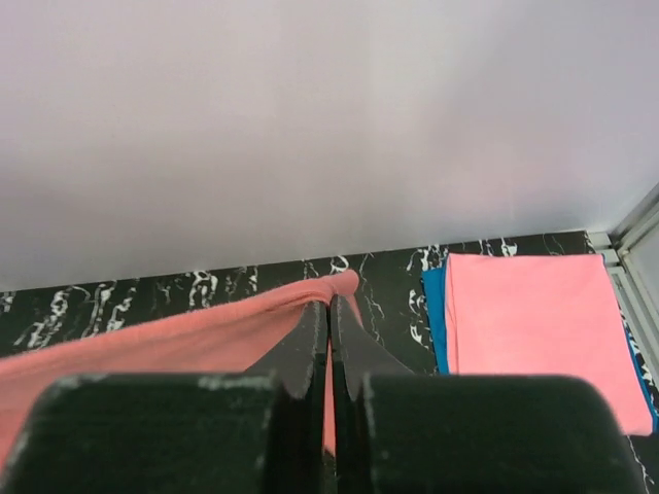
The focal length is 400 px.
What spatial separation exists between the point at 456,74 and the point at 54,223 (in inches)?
19.69

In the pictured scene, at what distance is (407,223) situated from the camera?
563 millimetres

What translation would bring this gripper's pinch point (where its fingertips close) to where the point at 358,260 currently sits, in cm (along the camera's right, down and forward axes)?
(4.0, -0.5, 47.1)

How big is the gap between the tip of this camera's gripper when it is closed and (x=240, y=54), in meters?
0.26

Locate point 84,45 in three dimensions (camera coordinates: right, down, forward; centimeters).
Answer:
(-19.2, -15.9, 30.7)

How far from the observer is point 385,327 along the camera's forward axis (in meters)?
0.56

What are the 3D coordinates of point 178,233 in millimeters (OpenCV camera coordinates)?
(-209, -25, 542)

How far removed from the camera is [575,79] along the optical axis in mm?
367

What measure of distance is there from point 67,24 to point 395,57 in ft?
0.82

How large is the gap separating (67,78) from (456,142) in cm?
36.6

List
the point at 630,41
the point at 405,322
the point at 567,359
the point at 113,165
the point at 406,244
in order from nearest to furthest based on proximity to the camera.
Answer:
the point at 630,41, the point at 113,165, the point at 567,359, the point at 405,322, the point at 406,244

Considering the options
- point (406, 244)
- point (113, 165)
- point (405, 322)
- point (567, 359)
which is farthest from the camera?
point (406, 244)

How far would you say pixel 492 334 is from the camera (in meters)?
0.50

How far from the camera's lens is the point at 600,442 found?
0.03m

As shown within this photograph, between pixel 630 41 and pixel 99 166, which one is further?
pixel 99 166

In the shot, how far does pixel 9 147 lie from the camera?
1.277ft

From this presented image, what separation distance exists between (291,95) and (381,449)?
1.204ft

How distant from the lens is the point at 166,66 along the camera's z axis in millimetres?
327

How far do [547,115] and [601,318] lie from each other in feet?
0.85

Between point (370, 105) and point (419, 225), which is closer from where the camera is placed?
point (370, 105)

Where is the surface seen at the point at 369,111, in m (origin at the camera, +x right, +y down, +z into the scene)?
(0.034, -0.133, 0.384)

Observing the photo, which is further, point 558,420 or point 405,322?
point 405,322

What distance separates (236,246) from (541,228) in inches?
17.83

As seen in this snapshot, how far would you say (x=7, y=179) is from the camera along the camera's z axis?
428mm

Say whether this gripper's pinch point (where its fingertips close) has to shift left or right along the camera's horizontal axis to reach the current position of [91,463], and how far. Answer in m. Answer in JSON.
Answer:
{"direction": "left", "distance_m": 0.016}

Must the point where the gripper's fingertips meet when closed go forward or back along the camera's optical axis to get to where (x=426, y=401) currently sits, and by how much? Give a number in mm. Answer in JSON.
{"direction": "back", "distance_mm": 116}

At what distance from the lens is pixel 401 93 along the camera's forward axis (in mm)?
368
